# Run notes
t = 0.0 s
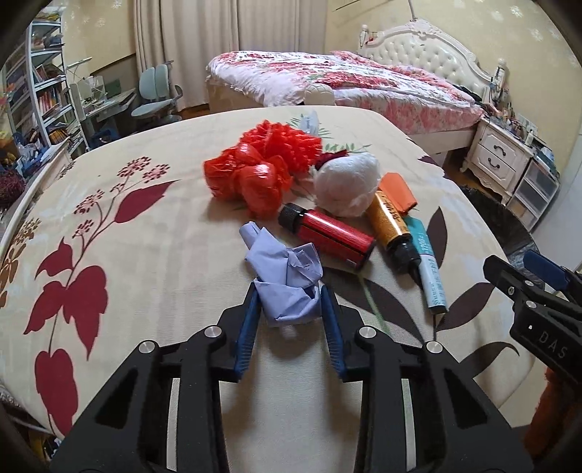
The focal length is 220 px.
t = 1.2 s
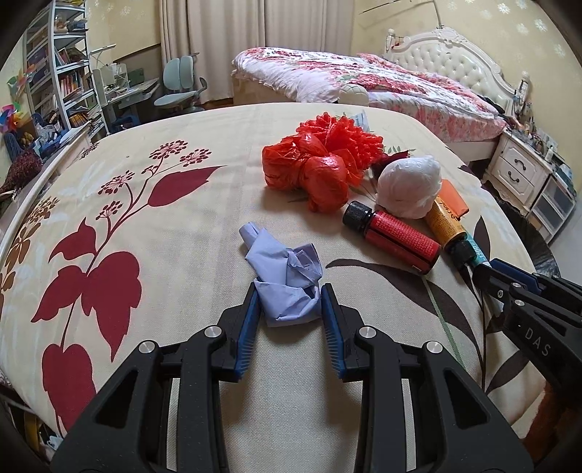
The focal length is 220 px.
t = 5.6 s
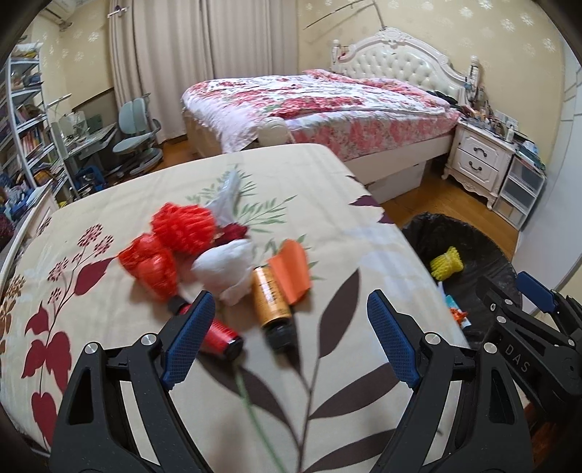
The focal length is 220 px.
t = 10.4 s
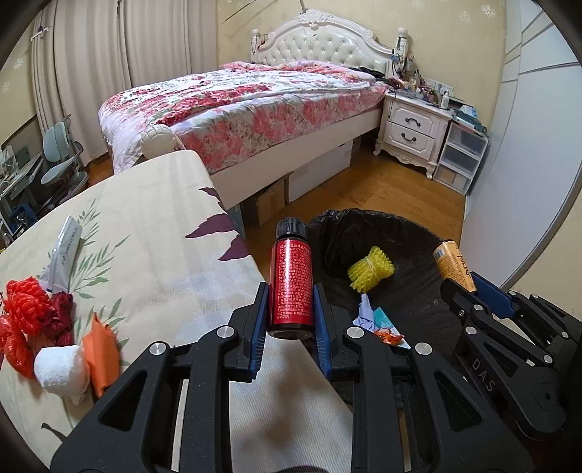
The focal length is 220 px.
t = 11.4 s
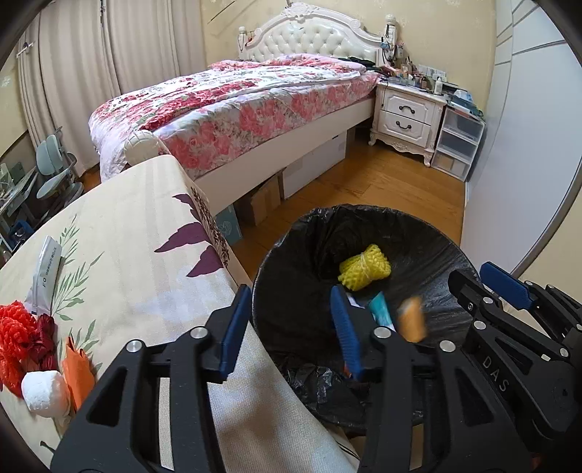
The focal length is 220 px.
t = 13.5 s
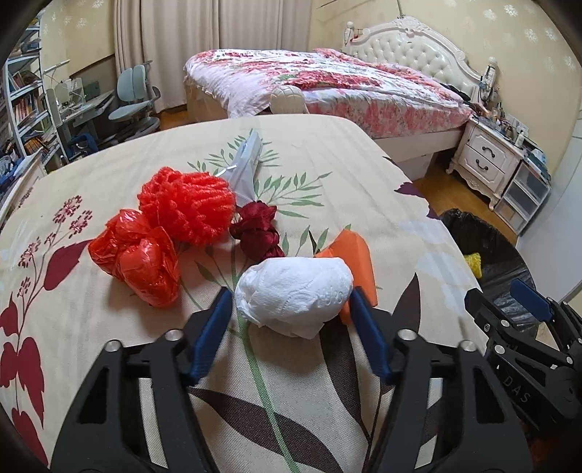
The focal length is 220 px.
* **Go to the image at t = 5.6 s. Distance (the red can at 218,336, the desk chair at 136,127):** 259.9 centimeters.
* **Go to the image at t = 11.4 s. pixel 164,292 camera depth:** 14.2 centimeters.
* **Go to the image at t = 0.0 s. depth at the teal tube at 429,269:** 13.6 centimeters.
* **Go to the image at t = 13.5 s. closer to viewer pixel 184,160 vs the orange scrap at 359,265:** The orange scrap at 359,265.
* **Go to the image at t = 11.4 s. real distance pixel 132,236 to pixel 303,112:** 91.5 centimeters.
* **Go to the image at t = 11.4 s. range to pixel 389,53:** 128.2 centimeters.
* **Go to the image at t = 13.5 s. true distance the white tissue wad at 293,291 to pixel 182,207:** 8.1 centimeters.
